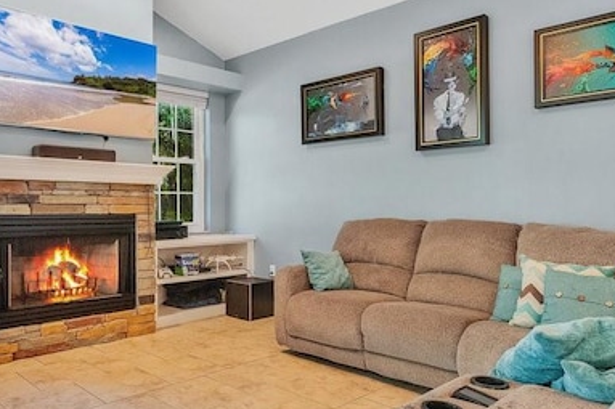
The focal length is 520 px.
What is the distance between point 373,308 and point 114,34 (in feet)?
9.52

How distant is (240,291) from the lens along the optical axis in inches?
187

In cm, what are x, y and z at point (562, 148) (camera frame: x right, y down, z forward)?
(159, -36, 357)

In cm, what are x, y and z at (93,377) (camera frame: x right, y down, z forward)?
(-136, 111, 312)

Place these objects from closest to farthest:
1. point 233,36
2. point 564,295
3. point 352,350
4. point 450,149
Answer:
point 564,295 → point 352,350 → point 450,149 → point 233,36

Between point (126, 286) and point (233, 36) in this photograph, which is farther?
point (233, 36)

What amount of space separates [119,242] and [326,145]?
203 centimetres

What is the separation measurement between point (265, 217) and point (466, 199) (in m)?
2.04

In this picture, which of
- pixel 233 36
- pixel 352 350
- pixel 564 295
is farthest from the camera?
pixel 233 36

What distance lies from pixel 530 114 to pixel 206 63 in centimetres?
319

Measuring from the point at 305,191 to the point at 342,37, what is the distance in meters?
1.41

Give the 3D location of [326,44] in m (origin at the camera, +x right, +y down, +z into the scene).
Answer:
(0.15, -1.44, 4.73)

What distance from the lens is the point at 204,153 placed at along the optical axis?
219 inches

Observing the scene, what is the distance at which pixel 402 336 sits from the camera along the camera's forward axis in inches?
123

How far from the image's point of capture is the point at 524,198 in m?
3.73

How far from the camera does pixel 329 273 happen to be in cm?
384

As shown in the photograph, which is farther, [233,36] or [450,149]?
[233,36]

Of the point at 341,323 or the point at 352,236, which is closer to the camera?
the point at 341,323

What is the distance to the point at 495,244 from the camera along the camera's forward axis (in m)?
3.51

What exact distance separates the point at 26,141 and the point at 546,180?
3.60m

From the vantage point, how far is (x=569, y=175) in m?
3.55

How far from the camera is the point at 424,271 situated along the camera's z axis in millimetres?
3728

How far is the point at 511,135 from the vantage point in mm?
3767
